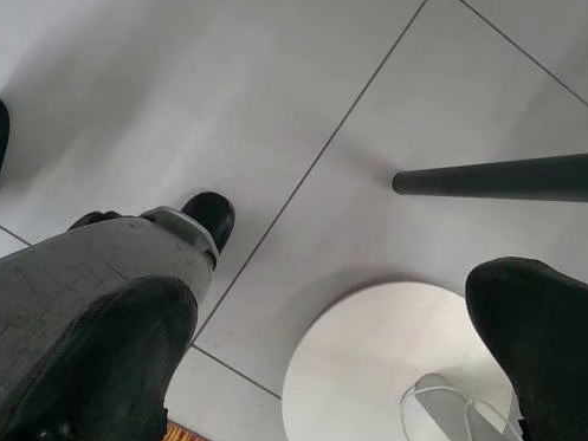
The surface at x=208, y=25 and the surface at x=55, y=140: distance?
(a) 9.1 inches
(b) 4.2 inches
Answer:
a
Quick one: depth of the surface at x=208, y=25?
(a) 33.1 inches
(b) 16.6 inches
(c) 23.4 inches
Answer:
c
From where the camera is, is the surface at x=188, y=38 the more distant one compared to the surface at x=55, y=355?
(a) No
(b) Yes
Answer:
b
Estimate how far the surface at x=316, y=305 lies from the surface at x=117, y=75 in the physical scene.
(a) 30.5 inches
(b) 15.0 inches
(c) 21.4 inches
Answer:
b
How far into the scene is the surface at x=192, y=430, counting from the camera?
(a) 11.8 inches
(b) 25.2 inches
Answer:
b
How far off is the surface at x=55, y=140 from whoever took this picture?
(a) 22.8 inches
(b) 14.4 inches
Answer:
a
